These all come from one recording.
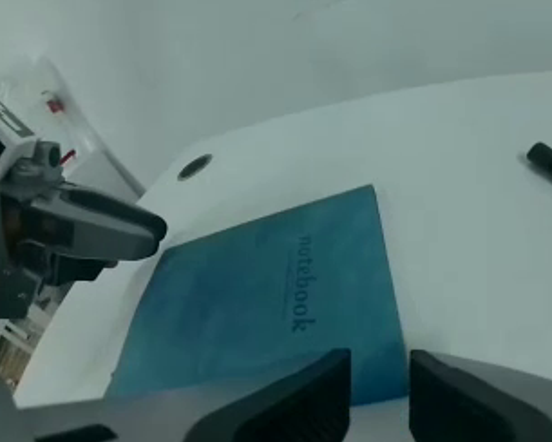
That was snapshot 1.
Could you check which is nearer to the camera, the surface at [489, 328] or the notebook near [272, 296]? the surface at [489, 328]
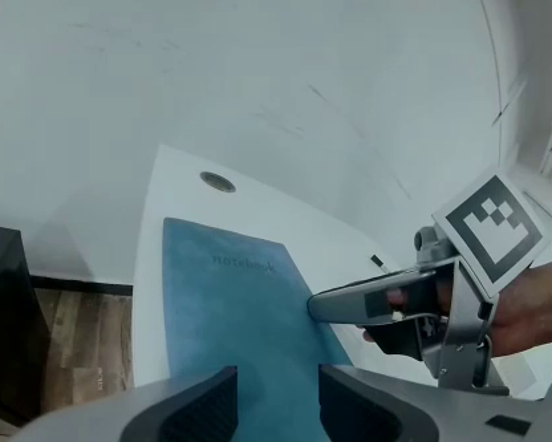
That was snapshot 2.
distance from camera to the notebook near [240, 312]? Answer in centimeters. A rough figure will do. approx. 14 cm
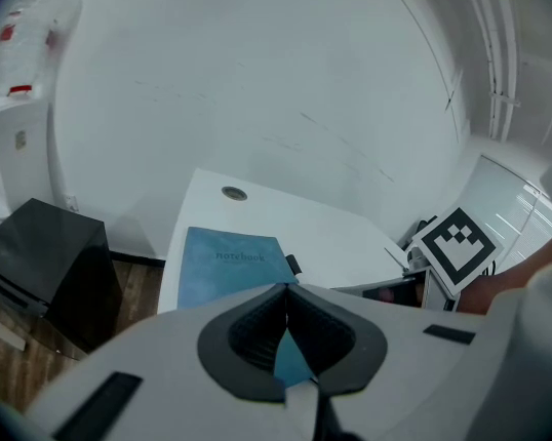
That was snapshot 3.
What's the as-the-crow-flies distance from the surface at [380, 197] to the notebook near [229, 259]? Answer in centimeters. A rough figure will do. approx. 131 cm
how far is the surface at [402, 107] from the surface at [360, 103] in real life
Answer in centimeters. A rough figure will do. approx. 42 cm
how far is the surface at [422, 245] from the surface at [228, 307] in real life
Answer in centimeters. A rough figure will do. approx. 16 cm
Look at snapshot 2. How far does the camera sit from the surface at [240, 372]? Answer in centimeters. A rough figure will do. approx. 10 cm
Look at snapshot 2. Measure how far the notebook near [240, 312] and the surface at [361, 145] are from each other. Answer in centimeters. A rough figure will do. approx. 88 cm
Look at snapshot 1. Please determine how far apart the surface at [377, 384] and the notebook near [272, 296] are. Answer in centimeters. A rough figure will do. approx. 8 cm
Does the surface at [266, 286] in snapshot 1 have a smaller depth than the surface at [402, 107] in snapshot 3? yep
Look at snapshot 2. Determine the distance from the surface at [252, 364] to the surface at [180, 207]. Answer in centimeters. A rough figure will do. approx. 19 cm
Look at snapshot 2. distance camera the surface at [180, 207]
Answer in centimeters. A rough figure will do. approx. 23 cm
